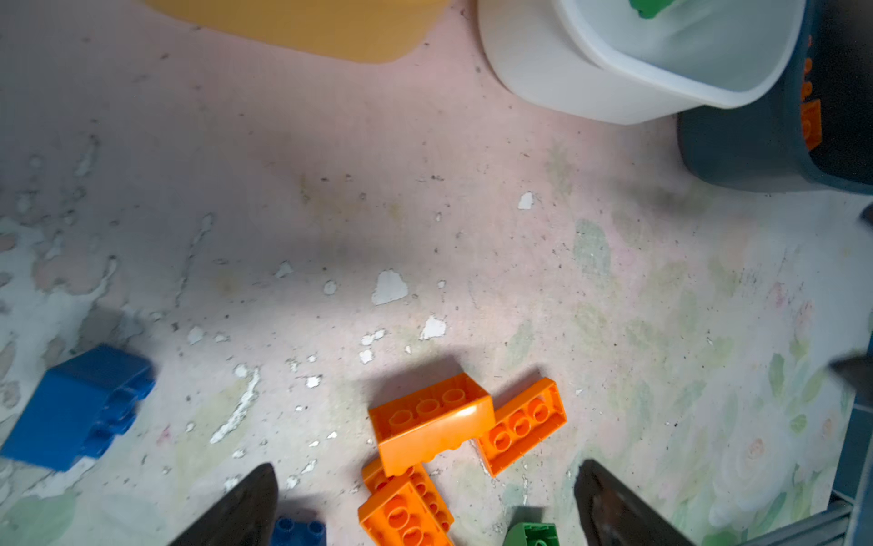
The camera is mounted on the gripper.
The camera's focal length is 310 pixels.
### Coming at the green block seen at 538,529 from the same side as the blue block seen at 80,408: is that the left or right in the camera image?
left

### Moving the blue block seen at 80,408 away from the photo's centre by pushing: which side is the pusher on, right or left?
right

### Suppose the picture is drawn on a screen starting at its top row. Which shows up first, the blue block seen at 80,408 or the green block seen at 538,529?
the blue block

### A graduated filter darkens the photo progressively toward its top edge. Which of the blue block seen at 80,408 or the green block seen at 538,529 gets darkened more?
the blue block

